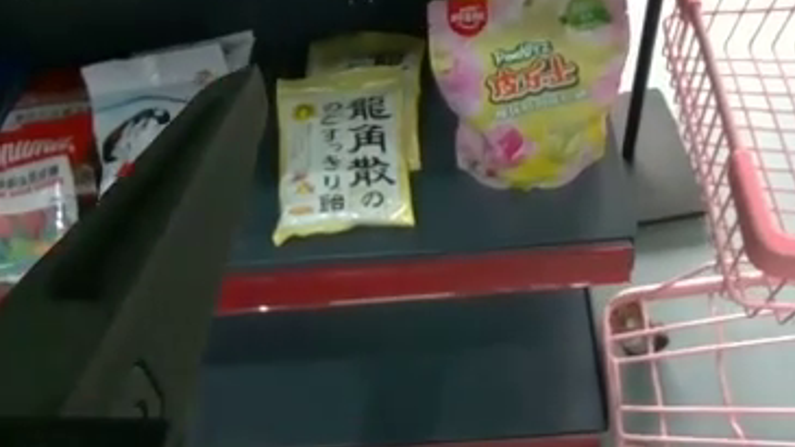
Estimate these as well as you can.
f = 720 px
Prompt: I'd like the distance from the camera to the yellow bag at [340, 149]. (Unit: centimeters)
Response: About 72.3 cm from the camera.

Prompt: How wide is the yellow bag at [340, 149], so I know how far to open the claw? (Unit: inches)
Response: About 4.8 in.

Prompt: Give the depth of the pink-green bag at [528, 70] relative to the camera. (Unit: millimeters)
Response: Roughly 622 mm.

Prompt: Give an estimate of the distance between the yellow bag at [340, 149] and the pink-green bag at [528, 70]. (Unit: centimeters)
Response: Around 22.1 cm.

